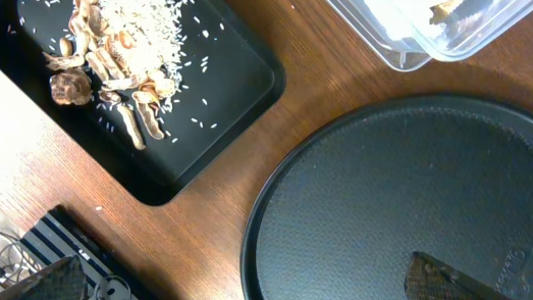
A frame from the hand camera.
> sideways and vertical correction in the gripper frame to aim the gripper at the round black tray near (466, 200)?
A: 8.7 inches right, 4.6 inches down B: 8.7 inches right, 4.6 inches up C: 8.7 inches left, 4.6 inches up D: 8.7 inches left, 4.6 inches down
A
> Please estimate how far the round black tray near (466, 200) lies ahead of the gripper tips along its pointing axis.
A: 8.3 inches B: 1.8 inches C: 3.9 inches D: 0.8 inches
A
